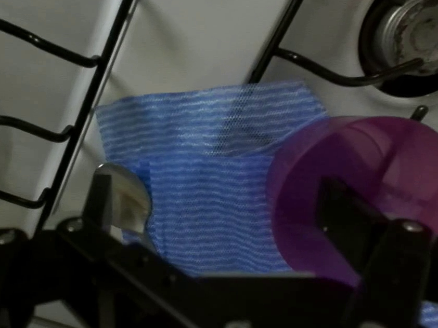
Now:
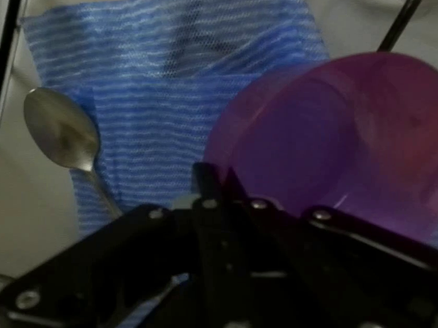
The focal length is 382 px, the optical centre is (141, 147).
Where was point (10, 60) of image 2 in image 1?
[81, 137]
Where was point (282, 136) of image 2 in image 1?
hidden
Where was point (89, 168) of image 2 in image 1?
[141, 230]
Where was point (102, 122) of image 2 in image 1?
[155, 191]
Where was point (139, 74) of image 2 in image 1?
[195, 152]
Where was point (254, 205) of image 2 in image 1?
on the gripper
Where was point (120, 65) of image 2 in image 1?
[177, 143]
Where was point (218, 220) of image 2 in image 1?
on the gripper
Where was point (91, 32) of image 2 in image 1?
[154, 118]
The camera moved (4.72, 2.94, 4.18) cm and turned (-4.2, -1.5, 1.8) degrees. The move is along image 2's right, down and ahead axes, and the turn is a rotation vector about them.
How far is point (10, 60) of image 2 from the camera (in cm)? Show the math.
Same point in image 1: (81, 137)
Lens distortion: small
Corrected for the turn = (81, 137) rotated by (4.2, 1.5, -1.8) degrees = (90, 111)
Disparity in x = 90 - 10 = 80 px
Pixels from centre = 90 - 141 = -51 px
Depth = (focal length · move right - pixels from centre · move ahead) / disparity = (382 · 4.72 - (-51) · 4.18) / 80 = (1803.04 - (-213.18)) / 80 = 2016.22 / 80 = 25.2 cm
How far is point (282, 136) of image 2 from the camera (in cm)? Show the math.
Same point in image 1: hidden, so can't triangulate
Depth by eye ≈ 19.5 cm
